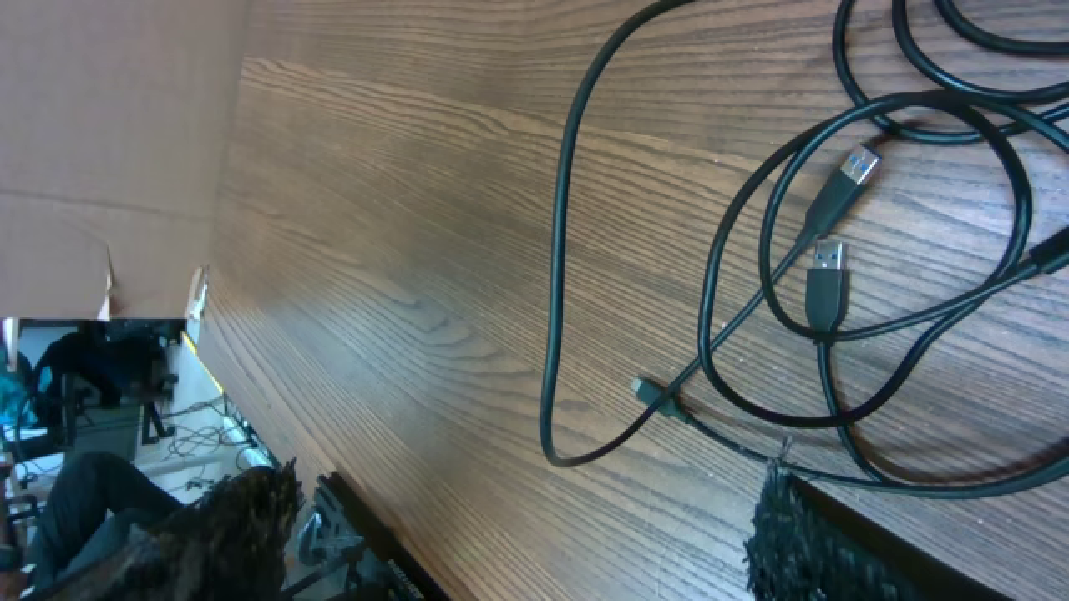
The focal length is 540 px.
> Next: overall length of the USB plug at pixel column 825, row 277.
4 centimeters
> I'd like the distance from the camera to the USB plug at pixel column 825, row 277.
25 centimeters
